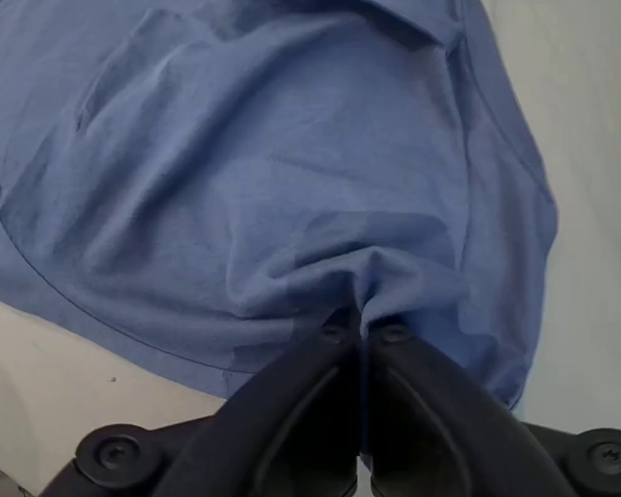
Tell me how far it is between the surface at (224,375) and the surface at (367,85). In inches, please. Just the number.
5.5
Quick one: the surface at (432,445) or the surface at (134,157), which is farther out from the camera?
surface at (134,157)
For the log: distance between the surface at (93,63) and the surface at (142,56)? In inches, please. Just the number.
1.6
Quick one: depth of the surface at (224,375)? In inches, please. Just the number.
5.3
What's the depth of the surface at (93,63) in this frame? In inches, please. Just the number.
6.4
